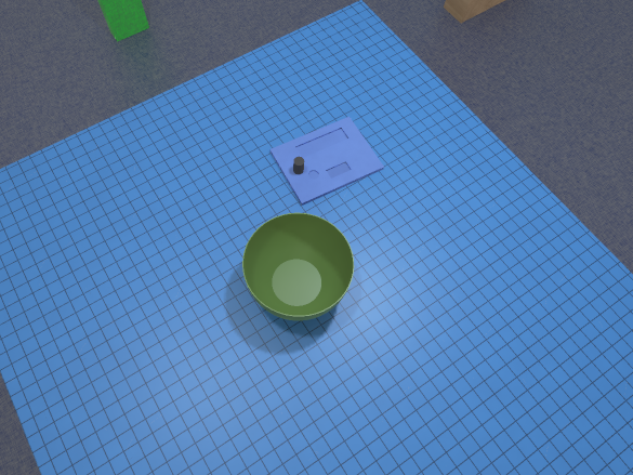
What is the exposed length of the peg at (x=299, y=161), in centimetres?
3.2
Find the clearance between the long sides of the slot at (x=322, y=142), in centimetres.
3.1
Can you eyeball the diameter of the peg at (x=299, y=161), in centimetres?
2.1
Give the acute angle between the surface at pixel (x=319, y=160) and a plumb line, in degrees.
90
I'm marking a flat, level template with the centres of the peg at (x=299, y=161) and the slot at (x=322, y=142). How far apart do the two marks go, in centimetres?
8.3
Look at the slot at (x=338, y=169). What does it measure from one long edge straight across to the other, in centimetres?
2.2
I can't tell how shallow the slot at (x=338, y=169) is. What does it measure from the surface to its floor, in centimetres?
0.4
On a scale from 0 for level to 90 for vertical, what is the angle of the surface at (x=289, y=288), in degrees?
0
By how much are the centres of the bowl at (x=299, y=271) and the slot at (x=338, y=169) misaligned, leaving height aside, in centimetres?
24.7
